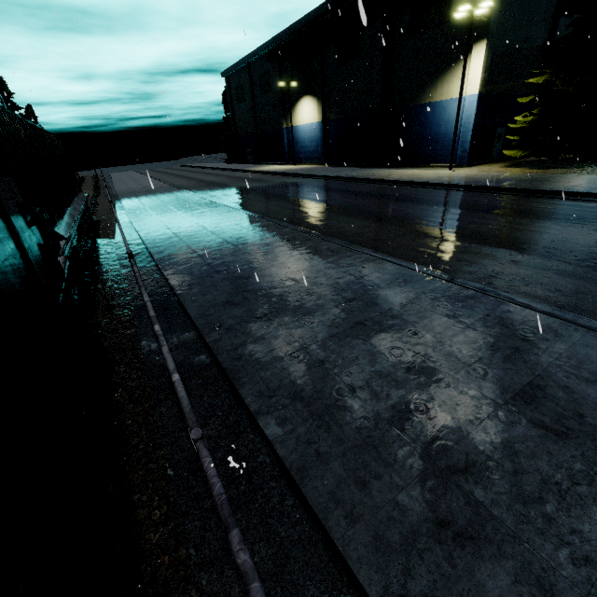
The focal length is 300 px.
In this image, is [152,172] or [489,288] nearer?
[489,288]

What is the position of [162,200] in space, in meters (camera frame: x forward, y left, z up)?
(21.94, 9.97, 7.23)

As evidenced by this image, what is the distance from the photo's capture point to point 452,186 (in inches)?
690

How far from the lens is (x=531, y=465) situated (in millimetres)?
2906

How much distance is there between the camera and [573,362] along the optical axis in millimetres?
4066

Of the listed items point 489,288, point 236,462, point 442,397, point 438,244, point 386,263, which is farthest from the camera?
point 438,244

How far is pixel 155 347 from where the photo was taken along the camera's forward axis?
5535 millimetres

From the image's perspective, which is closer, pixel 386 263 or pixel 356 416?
pixel 356 416

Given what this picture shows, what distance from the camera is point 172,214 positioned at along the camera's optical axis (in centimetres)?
1658

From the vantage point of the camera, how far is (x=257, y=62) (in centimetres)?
4716

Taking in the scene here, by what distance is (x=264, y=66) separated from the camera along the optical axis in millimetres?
46062

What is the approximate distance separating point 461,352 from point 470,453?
1.73 meters

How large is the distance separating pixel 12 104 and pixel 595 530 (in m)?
96.6

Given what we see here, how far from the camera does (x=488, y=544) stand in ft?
7.83

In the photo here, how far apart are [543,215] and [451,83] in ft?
66.2

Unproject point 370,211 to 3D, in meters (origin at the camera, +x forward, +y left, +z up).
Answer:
(14.30, -3.46, 4.18)

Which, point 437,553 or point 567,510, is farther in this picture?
point 567,510

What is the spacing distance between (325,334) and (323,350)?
440mm

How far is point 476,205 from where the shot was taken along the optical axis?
44.3 feet

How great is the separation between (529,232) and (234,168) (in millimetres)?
45791

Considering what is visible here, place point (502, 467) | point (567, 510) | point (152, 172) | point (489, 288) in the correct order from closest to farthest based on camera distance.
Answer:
point (567, 510) → point (502, 467) → point (489, 288) → point (152, 172)

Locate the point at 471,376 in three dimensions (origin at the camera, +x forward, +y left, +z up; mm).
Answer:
(3998, -2318, -1043)

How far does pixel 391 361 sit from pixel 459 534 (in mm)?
2180
